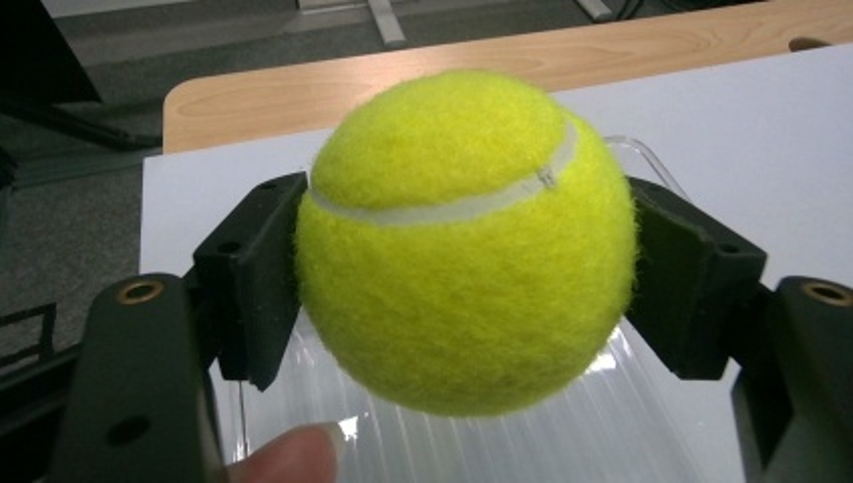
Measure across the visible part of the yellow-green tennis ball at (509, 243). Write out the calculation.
Actual span ≈ 6.6 cm
Edges: (296, 243), (634, 243)
Span in the image = 634 - 296 = 338 px
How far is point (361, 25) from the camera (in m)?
1.583
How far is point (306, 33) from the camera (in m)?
1.533
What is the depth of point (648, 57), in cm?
37.9
